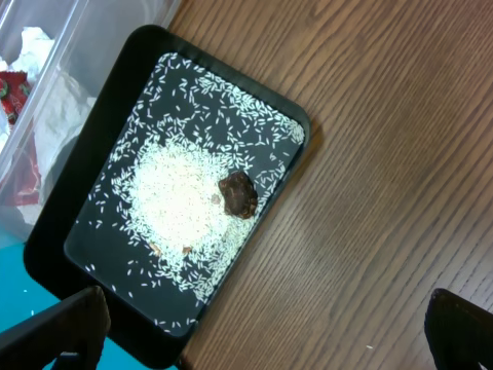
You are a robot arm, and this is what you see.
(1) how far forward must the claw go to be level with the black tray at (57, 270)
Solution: 20.2 cm
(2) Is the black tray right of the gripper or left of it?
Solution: left
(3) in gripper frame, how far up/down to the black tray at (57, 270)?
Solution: 15.4 cm down
